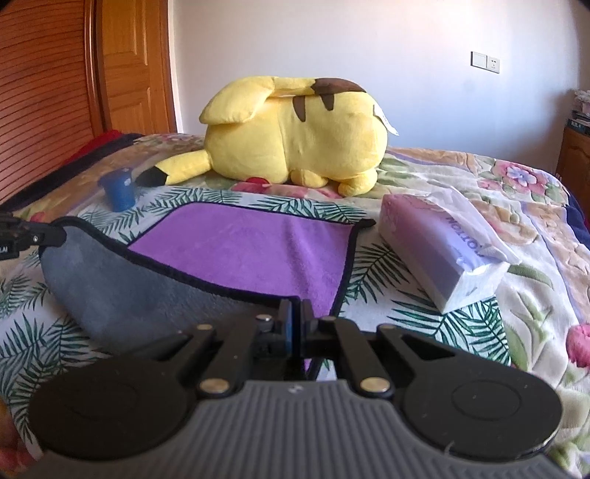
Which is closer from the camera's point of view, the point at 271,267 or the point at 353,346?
the point at 353,346

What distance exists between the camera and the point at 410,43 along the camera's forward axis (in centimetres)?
103.3

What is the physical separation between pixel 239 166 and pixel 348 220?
256 mm

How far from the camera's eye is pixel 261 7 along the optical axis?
1.13 m

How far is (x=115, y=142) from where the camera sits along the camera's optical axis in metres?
0.73

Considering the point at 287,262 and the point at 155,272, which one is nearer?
the point at 155,272

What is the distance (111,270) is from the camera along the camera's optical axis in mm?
179

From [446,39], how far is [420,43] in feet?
0.49

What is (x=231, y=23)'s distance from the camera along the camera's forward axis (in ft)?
4.02

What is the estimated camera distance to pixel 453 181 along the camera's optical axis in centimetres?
55.2

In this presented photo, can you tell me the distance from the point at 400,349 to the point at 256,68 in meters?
1.69

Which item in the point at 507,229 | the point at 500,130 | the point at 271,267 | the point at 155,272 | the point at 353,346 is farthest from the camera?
the point at 500,130

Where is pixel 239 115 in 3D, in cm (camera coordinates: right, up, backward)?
(-10.8, 23.6, -46.6)

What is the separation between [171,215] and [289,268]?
22.0cm

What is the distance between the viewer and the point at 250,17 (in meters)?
1.18

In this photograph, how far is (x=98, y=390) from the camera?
4.5 centimetres

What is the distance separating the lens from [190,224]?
1.201 ft

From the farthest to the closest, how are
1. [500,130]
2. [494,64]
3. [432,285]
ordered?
1. [500,130]
2. [494,64]
3. [432,285]

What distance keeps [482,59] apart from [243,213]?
4.811 ft

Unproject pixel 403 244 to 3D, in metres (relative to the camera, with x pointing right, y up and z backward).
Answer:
(0.120, -0.003, -0.291)

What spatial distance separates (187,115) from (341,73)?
3.617 feet

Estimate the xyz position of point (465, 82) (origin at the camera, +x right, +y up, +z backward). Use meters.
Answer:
(0.875, 0.822, -1.033)

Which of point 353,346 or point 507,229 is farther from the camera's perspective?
point 507,229
